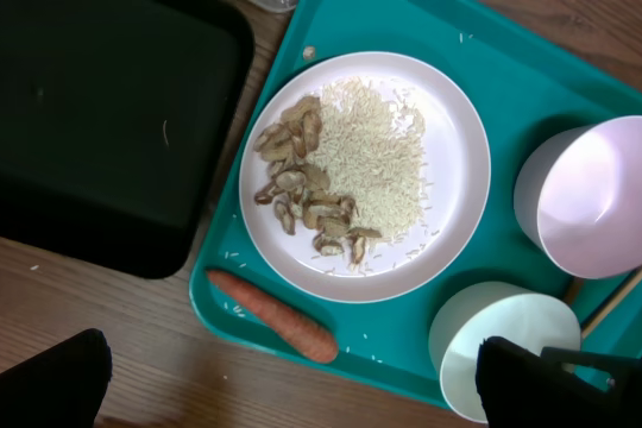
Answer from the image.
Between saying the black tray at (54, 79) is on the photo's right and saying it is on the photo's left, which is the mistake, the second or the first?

the first

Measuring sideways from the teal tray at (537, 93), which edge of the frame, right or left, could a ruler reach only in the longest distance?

left

